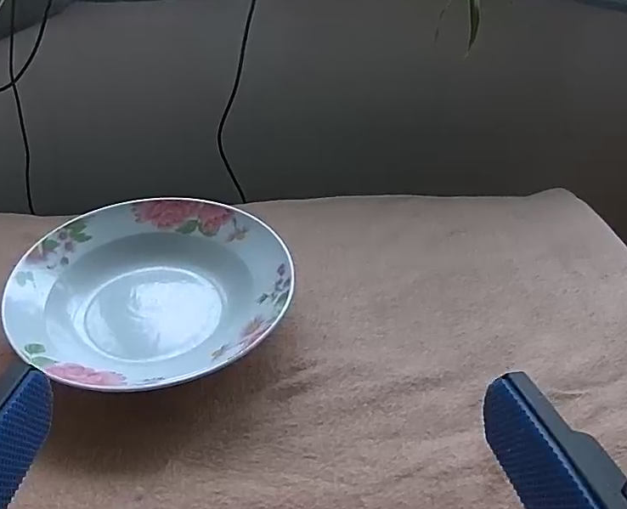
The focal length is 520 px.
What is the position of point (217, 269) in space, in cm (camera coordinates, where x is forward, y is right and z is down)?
(34.3, -6.4, 1.0)

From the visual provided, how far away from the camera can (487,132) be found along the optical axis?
58.0cm

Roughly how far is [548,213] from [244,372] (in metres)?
0.31

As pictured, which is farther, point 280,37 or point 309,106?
point 309,106

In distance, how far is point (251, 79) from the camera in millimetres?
503

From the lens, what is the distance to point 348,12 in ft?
1.58

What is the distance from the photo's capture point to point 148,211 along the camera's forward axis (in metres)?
0.36

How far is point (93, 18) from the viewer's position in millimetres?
443

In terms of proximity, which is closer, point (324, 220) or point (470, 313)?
point (470, 313)

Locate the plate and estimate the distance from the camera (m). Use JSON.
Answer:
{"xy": [148, 293], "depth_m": 0.330}

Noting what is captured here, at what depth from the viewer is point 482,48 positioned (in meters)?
0.52

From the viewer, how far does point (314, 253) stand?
37.9cm

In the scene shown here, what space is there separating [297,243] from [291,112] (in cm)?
19.8

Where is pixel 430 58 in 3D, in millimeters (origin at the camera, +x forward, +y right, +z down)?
(520, 127, -206)

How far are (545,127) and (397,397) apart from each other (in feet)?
1.50

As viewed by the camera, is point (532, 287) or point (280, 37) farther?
point (280, 37)

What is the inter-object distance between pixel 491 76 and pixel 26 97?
50.9 centimetres

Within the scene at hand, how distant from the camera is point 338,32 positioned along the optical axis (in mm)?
491
